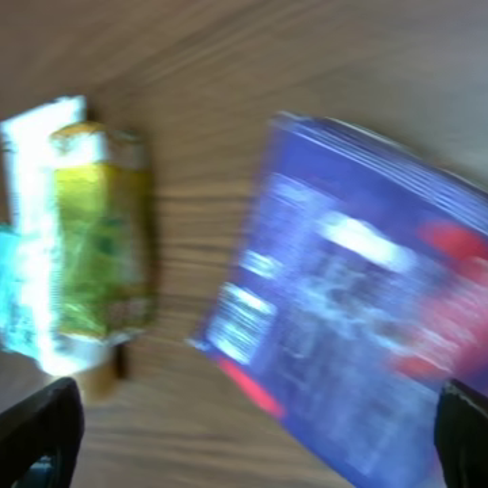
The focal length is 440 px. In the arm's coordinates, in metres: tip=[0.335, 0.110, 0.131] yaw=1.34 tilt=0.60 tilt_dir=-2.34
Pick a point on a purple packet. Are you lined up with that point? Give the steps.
Purple packet: pixel (400, 289)
Going straight down, the gripper lands at: (368, 311)
Offset right in the picture ≈ 0.011 m
Offset up in the picture ≈ 0.010 m
Picture right, in the arm's axes = (cos(yaw), sin(yaw)) = (cos(1.34), sin(1.34)) = (0.229, 0.973)
Picture up, in the arm's axes = (-sin(yaw), cos(yaw)) = (-0.973, 0.229)
Move = offset right × picture right + offset up × picture up = 0.011 × (0.229, 0.973) + 0.010 × (-0.973, 0.229) = (-0.007, 0.013) m
New position = tip + move = (0.335, 0.110) + (-0.007, 0.013) = (0.328, 0.123) m
Length of the move = √((-0.007)² + 0.013²) = 0.015 m
Lined up (within 0.02 m)? 0.015 < 0.02, so yes
